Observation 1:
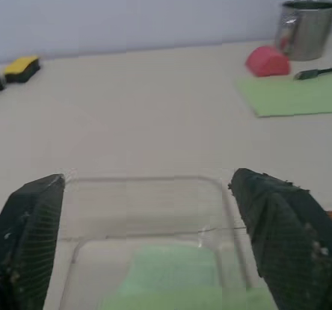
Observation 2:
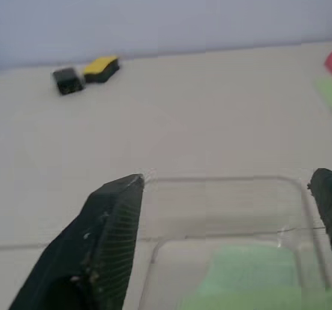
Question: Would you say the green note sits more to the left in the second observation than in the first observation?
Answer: no

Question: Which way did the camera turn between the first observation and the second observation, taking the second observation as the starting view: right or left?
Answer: right

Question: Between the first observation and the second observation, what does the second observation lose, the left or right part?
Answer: right

